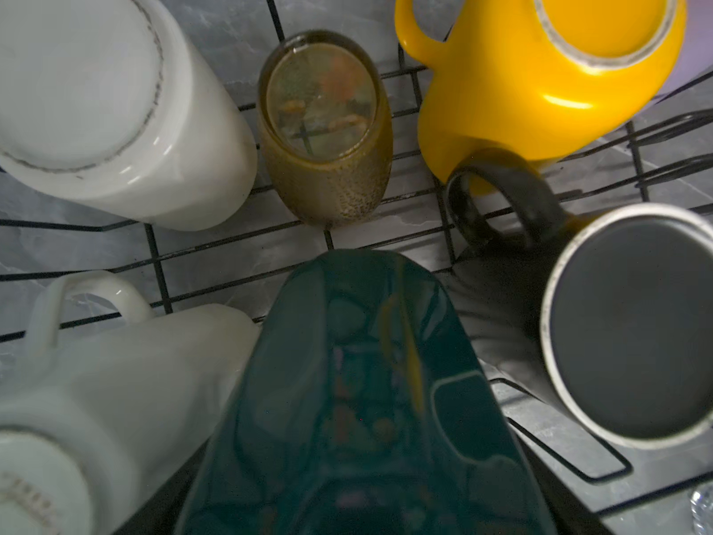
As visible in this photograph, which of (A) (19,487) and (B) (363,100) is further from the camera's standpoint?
(B) (363,100)

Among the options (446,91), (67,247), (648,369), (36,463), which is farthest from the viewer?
(67,247)

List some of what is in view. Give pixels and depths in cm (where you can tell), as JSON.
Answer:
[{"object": "black mug", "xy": [641, 324], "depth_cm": 10.1}, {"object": "teal mug", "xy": [363, 393]}, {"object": "white mug", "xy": [73, 393], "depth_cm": 8.4}]

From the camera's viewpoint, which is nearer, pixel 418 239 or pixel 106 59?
pixel 106 59

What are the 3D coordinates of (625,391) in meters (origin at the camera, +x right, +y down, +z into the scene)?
(0.094, 0.040, 0.100)

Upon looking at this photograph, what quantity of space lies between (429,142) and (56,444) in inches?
7.44

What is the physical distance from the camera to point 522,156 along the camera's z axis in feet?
0.41

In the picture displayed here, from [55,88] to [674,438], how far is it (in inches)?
9.70

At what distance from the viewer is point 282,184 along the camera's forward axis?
0.14 m

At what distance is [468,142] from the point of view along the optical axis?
5.48 inches

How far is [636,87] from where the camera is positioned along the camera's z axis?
10.0 cm

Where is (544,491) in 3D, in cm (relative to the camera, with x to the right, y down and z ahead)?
(4.9, 5.5, 7.6)

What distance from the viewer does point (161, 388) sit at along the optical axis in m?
0.10

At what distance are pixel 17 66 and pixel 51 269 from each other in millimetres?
151

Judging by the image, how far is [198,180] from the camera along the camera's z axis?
13.8 centimetres

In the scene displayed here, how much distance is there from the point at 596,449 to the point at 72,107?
1.191ft

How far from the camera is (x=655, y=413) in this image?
0.328 ft

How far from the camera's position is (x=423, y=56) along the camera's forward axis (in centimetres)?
17.2
